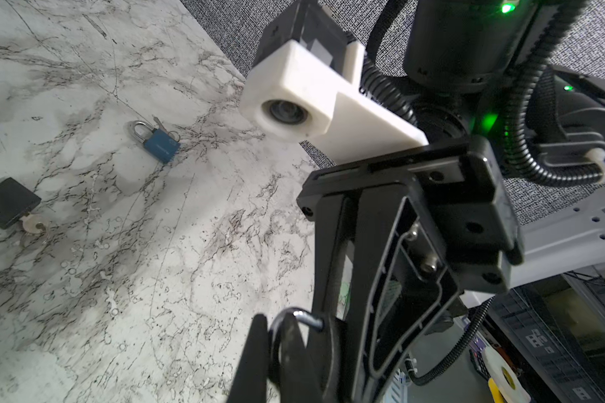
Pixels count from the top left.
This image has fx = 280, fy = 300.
The distance from the fingertips to the open lock at pixel [4, 201] is 0.248 meters.
The side-to-side move that centers the gripper on the blue lock at pixel [162, 147] is 0.134 meters left.
The axial distance from the jaws to the blue lock at pixel [162, 147] is 0.271 meters.
